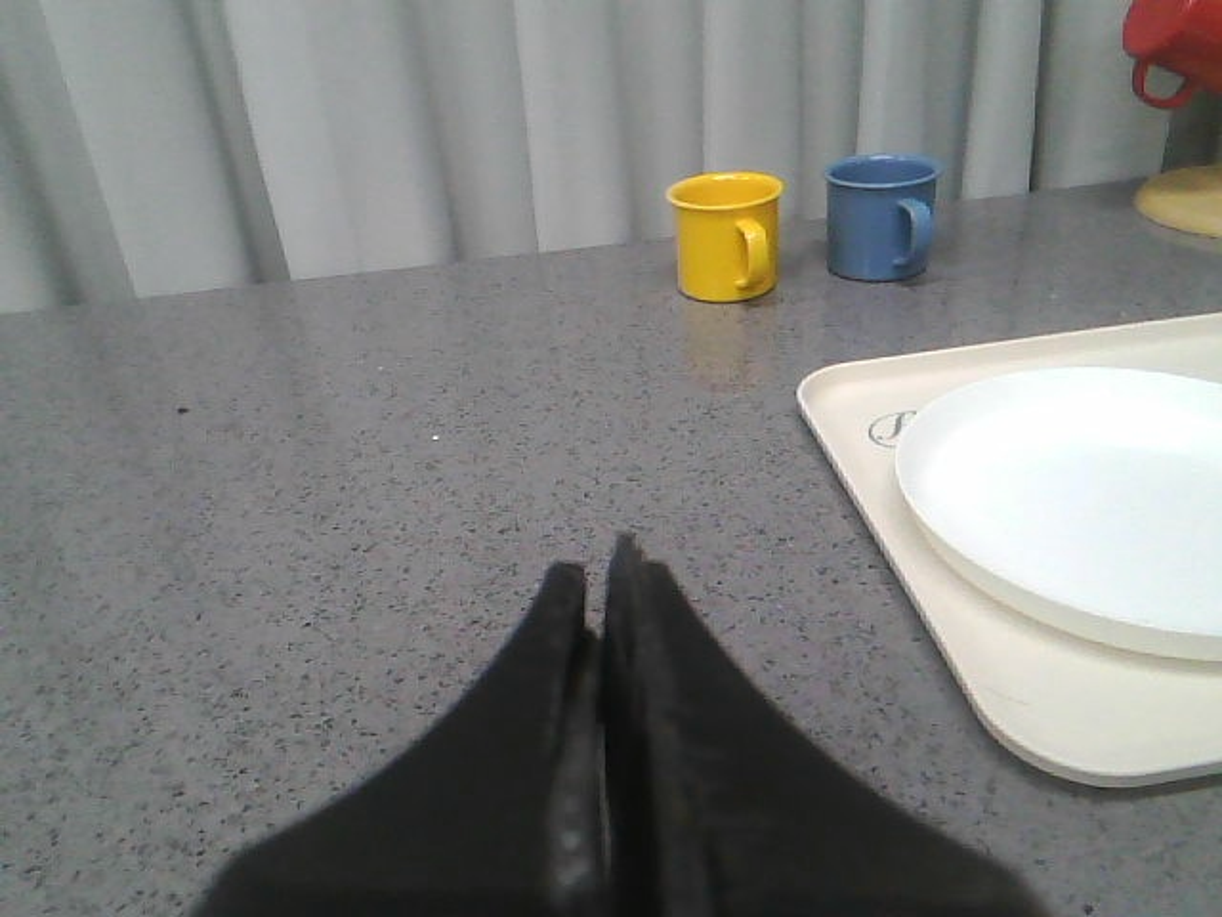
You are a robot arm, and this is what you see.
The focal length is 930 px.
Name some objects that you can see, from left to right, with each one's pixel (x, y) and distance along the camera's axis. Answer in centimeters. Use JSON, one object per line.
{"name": "yellow mug", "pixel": [726, 222], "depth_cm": 59.4}
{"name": "blue mug", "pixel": [881, 207], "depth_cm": 60.5}
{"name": "beige tray", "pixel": [1072, 707], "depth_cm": 30.3}
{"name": "white plate", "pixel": [1087, 501], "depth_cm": 39.3}

